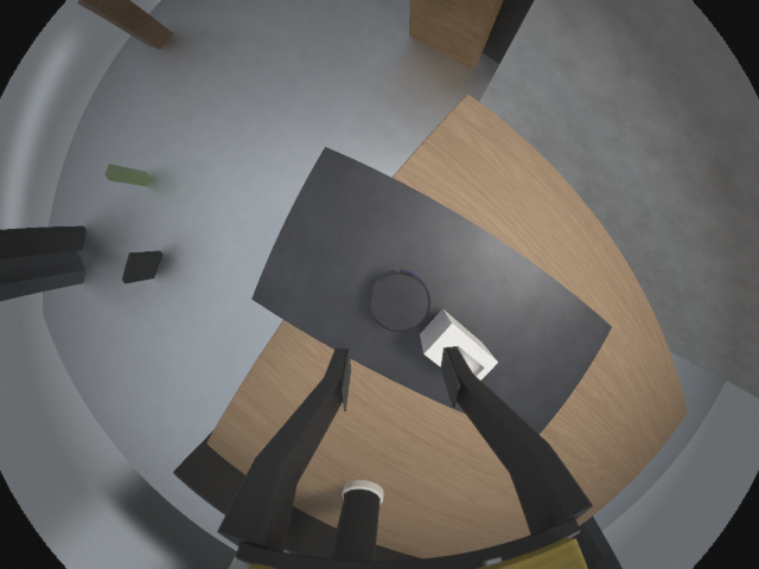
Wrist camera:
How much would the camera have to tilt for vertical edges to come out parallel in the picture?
81°.
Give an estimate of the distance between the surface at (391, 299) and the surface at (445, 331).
3.3 inches.
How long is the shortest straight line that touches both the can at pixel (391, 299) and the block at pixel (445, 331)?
0.7 inches.
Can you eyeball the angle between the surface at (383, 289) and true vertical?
89°.
